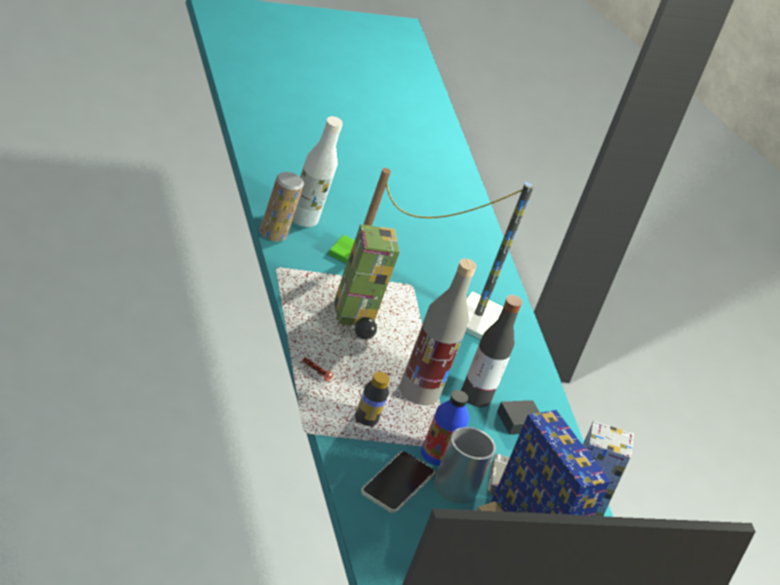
### From the camera, how far is the bottle @ 445,427? I need it in m. Number only.
4.48

### how far the ball @ 366,328 from the bottle @ 445,427
I need it in m. Number only.
0.32

### How far is it from pixel 585,414 over to the phone @ 398,482? I need it in m. Number only.
1.84

### Which one's further back, the phone @ 398,482 or pixel 58,176?
pixel 58,176

### Which is closer: pixel 534,486, pixel 77,311?
pixel 534,486

### The ball @ 366,328 or pixel 585,414: which one is farther away from the camera?
pixel 585,414

